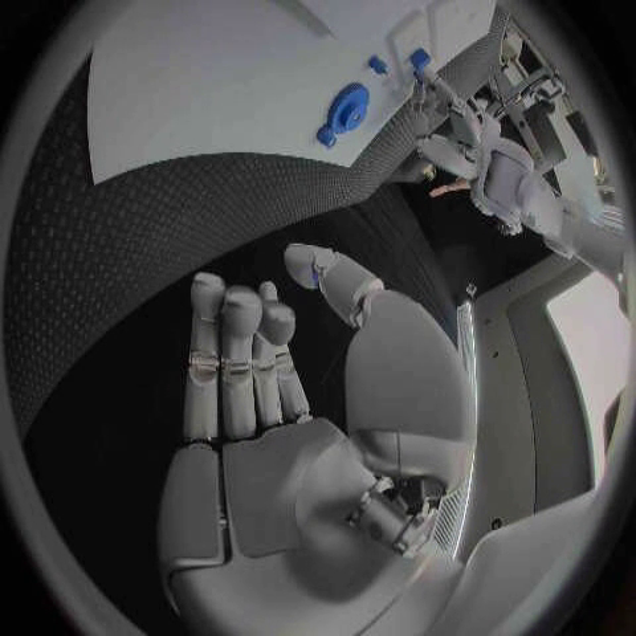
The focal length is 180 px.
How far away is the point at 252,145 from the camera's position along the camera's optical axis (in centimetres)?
13.6

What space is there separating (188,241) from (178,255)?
21mm

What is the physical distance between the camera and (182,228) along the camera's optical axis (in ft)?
0.52

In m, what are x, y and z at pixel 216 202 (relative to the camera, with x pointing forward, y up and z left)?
(0.172, 0.105, 0.111)

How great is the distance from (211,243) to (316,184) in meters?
0.21

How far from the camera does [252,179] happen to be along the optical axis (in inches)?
7.31

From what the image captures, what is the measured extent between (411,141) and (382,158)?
5.15 inches

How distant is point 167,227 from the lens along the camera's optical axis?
0.456 ft

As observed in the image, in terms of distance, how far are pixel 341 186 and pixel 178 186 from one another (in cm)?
37.9

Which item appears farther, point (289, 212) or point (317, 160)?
point (289, 212)

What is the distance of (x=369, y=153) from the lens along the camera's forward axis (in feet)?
1.06

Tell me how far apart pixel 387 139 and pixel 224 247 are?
392mm

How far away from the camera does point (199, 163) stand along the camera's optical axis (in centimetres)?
11.6

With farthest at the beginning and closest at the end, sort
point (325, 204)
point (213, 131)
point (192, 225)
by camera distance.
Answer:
point (325, 204) > point (192, 225) > point (213, 131)

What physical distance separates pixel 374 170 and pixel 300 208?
27.7 cm

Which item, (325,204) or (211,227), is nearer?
(211,227)

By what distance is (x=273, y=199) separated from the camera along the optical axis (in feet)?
0.84

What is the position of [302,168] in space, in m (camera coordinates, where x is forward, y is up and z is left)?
(0.239, 0.181, 0.016)

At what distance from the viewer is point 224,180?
6.13 inches

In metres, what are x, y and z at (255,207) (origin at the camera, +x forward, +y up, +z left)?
(0.238, 0.129, 0.086)

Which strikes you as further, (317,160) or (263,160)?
(317,160)

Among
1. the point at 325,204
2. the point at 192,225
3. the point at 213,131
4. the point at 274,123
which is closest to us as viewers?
the point at 213,131

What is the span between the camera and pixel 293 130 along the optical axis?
0.504ft
